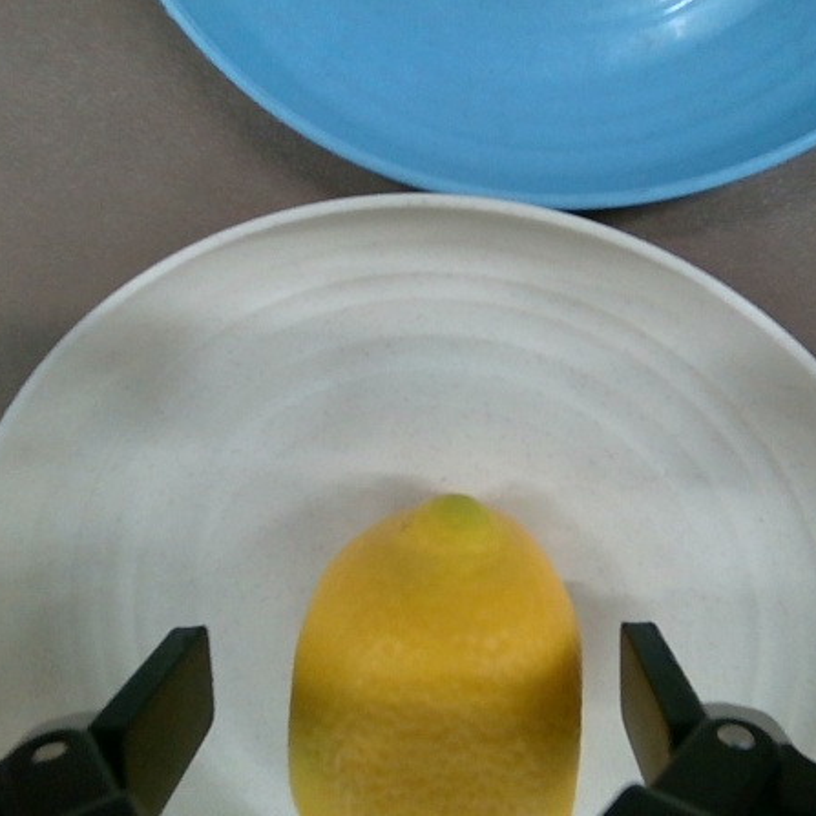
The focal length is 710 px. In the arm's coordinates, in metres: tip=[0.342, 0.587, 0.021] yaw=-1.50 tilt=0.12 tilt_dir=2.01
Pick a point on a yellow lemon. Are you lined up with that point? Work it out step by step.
Yellow lemon: pixel (435, 661)
Spot straight below the gripper: (416, 637)
Error right in the image ≈ 0.008 m
Error up in the image ≈ 0.011 m, after correcting for the viewing angle (in raw pixels, the point is below the landing spot)
Image right, in the arm's axes = (cos(yaw), sin(yaw)) = (cos(-1.50), sin(-1.50)) = (0.071, -0.997)
Image up, in the arm's axes = (-sin(yaw), cos(yaw)) = (0.997, 0.071)
Move = error right · image right + error up · image up = 0.008 · (0.071, -0.997) + 0.011 · (0.997, 0.071) = (0.012, -0.007) m
Target = tip + move = (0.342, 0.587) + (0.012, -0.007) = (0.354, 0.580) m
Distance to move = √(0.012² + (-0.007)²) = 0.014 m
Lined up (within 0.02 m)? 0.014 < 0.02, so yes
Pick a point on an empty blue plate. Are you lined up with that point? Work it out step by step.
Empty blue plate: pixel (606, 48)
Spot straight below the gripper: (416, 637)
Error right in the image ≈ 0.041 m
Error up in the image ≈ 0.131 m
Image right, in the arm's axes = (cos(yaw), sin(yaw)) = (cos(-1.50), sin(-1.50)) = (0.071, -0.997)
Image up, in the arm's axes = (-sin(yaw), cos(yaw)) = (0.997, 0.071)
Move = error right · image right + error up · image up = 0.041 · (0.071, -0.997) + 0.131 · (0.997, 0.071) = (0.134, -0.032) m
Target = tip + move = (0.342, 0.587) + (0.134, -0.032) = (0.476, 0.555) m
Distance to move = √(0.134² + (-0.032)²) = 0.138 m
Lined up (within 0.02 m)? 0.138 ≥ 0.02, so no
